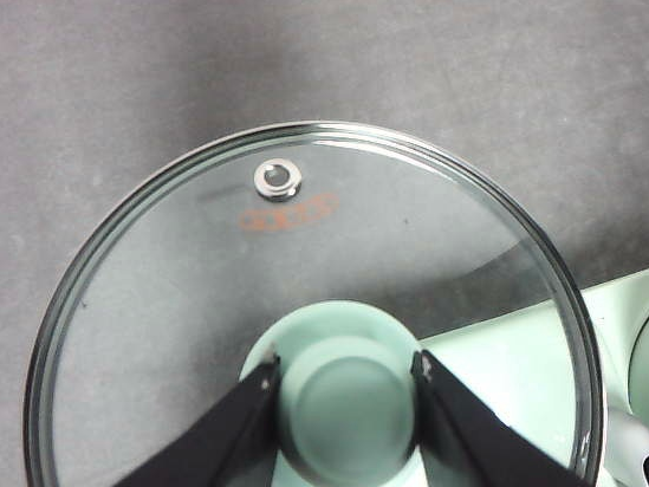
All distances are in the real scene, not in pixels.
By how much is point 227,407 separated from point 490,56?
1.347ft

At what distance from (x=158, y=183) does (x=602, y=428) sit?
6.00 inches

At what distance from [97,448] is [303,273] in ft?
0.570

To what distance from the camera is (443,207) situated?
40.2cm

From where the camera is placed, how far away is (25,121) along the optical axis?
0.394m

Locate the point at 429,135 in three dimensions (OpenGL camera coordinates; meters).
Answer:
(0.082, 0.084, -0.415)

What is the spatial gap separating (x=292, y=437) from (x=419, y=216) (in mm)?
312

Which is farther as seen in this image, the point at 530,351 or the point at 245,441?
the point at 530,351

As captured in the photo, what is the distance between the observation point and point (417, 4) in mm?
438

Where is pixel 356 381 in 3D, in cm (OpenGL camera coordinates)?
(0.6, -2.7, -10.3)

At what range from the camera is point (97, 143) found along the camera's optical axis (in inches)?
15.56

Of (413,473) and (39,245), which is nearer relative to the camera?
(413,473)

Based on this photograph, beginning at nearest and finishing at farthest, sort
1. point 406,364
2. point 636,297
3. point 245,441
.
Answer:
point 245,441
point 406,364
point 636,297

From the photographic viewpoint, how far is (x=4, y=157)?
0.388 m

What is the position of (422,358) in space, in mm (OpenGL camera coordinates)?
(21, -25, -113)

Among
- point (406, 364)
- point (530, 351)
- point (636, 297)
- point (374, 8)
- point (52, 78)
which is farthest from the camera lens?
point (374, 8)

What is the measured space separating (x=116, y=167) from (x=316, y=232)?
150mm

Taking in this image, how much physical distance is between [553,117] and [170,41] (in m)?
0.305

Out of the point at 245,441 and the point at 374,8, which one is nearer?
the point at 245,441

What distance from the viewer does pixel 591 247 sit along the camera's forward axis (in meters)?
0.405

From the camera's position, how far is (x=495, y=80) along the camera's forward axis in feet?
1.403

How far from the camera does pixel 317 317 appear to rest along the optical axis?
0.119 m

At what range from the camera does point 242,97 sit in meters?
0.411
